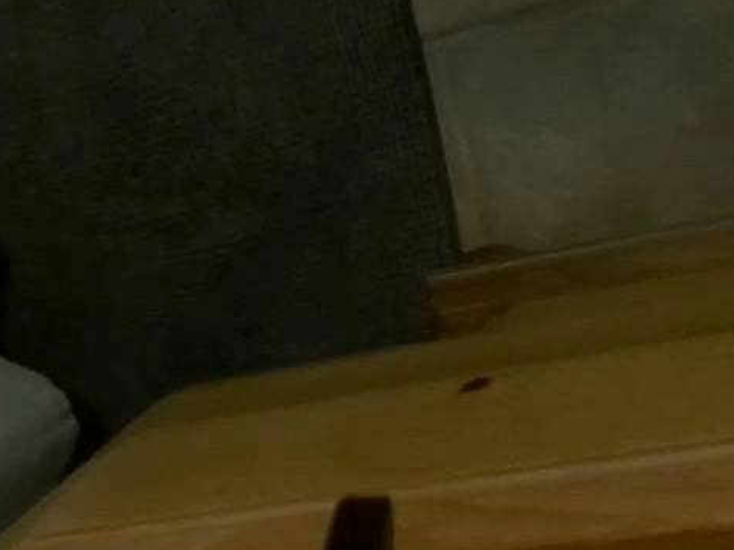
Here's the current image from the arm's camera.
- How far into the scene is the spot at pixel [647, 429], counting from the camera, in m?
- The depth is 0.272 m.
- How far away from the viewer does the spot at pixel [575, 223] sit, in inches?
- It's roughly 38.8 in from the lens.
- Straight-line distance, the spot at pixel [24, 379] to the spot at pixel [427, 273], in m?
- Straight line: 0.436 m.
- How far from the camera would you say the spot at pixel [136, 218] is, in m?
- The spot at pixel [136, 218] sits about 1.138 m away.
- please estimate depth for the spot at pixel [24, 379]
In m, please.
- Roughly 1.189 m.
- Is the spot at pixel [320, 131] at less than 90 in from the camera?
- Yes
